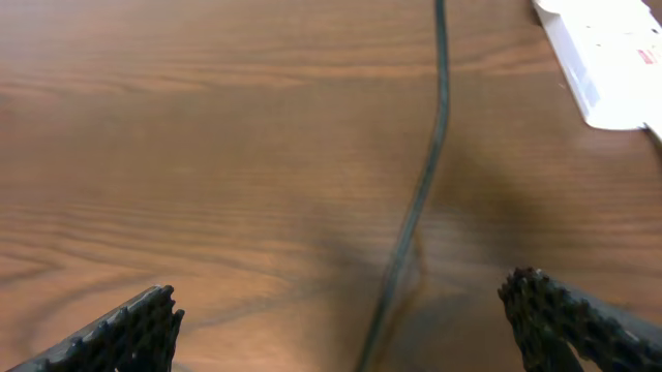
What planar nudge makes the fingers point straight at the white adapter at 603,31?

Right 7.9in and up 2.8in

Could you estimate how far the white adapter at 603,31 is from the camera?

9.6in

